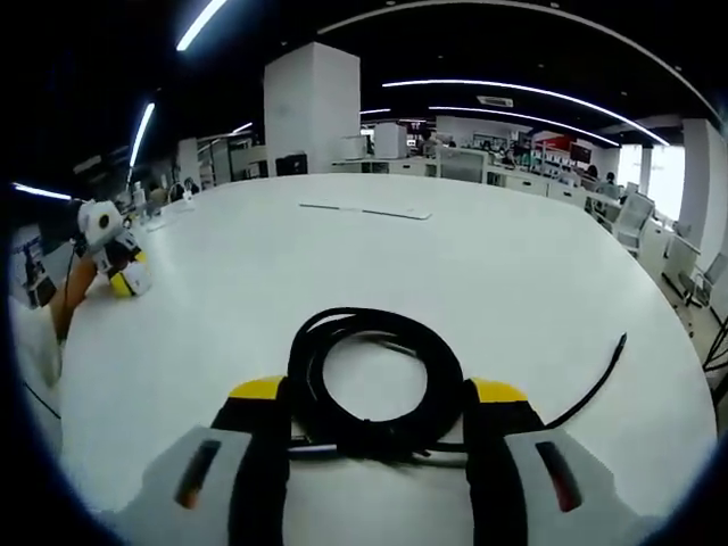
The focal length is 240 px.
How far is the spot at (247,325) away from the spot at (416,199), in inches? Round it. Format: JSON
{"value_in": 18}
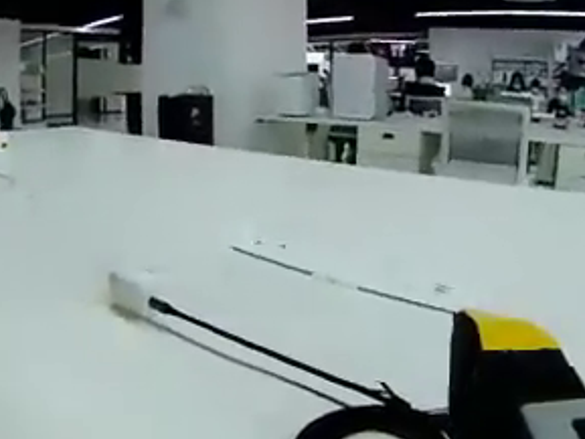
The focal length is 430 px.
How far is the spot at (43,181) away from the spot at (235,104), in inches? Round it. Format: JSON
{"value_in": 92}
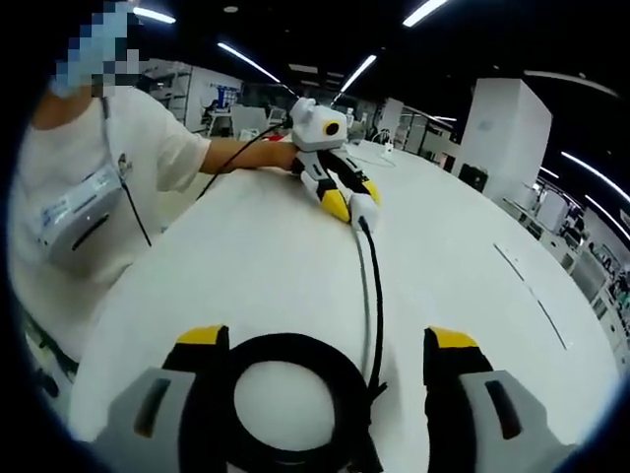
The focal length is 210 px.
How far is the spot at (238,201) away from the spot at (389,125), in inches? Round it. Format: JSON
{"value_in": 266}
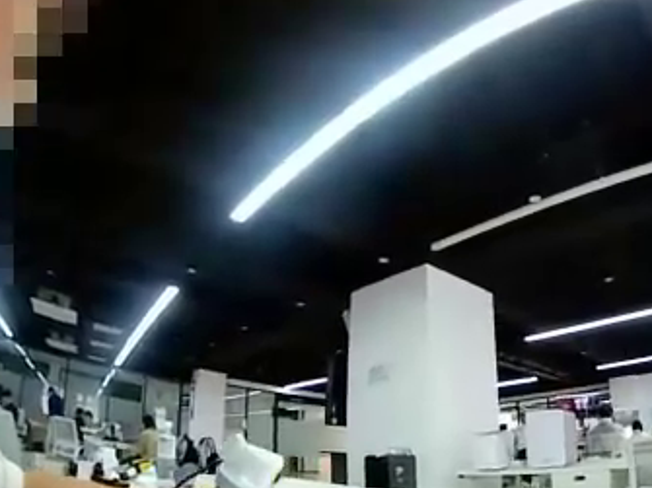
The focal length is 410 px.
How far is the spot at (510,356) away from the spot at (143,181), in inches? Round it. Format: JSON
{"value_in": 185}
